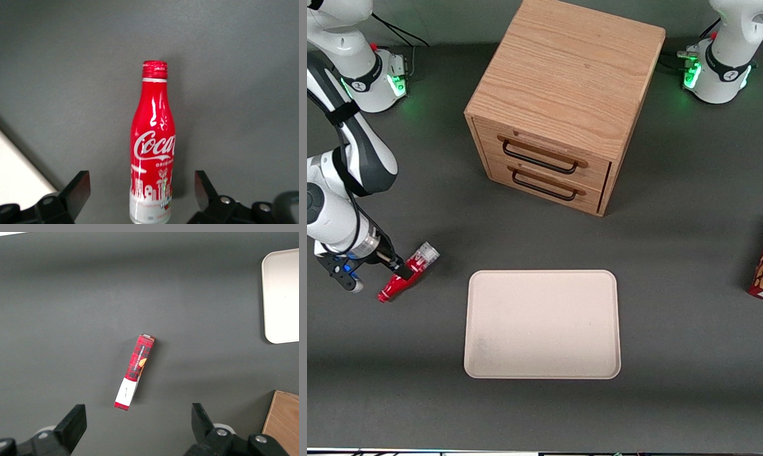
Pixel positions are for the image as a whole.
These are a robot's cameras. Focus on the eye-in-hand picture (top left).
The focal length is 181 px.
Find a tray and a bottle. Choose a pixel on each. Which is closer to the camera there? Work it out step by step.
Tray: at (14, 175), depth ~ 25.9 cm
Bottle: at (153, 140), depth ~ 18.2 cm
Compare the depths: 18.2 < 25.9
Closer to the camera: bottle
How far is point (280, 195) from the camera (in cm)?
23.0
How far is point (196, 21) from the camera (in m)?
0.209
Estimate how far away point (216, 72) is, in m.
0.216
